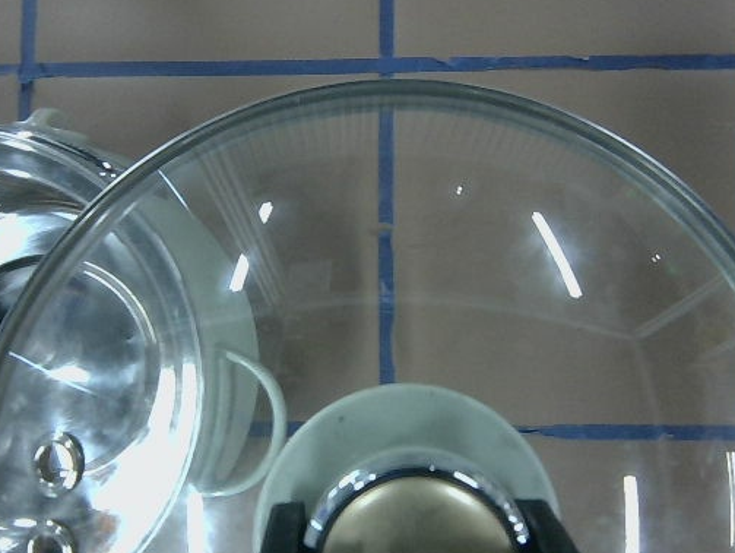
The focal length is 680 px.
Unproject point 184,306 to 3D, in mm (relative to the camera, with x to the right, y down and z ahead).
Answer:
(-70, 11, 257)

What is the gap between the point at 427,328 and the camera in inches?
17.17

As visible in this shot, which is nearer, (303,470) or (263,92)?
(303,470)

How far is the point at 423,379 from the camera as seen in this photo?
435mm

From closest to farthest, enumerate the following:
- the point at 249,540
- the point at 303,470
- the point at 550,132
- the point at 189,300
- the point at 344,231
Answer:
the point at 303,470 → the point at 550,132 → the point at 189,300 → the point at 249,540 → the point at 344,231

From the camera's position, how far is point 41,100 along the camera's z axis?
1.487ft

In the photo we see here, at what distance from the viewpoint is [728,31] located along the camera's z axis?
1.434ft

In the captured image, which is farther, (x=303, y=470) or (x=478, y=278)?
(x=478, y=278)

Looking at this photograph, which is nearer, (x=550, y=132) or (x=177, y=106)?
(x=550, y=132)

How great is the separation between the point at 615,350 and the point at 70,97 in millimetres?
394

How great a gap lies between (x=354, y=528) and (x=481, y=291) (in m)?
0.309

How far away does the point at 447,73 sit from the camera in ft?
1.454

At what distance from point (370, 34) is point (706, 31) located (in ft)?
0.710

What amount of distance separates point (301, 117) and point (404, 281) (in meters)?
0.235

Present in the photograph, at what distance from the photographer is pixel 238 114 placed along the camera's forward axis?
0.678 feet

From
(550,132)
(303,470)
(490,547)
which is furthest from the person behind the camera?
(550,132)

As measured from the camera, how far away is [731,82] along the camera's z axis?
0.435 m

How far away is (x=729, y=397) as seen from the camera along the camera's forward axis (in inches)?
16.34

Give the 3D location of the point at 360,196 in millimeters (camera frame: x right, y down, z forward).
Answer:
(-5, -50, 424)

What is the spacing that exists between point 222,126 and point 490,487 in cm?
13.3

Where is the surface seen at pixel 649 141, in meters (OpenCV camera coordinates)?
(0.181, -0.087, 0.435)

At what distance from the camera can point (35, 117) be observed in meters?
0.402

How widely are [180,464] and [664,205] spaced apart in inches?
8.17
